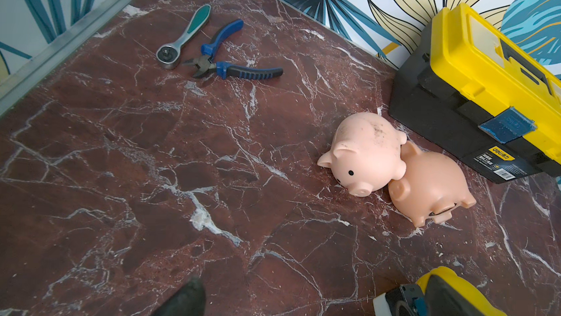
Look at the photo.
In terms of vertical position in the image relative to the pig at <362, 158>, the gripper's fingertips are further down.
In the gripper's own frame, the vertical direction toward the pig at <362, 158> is down.
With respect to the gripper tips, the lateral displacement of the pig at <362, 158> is 2.5 inches to the right.
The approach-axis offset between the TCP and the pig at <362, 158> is 7.9 inches.
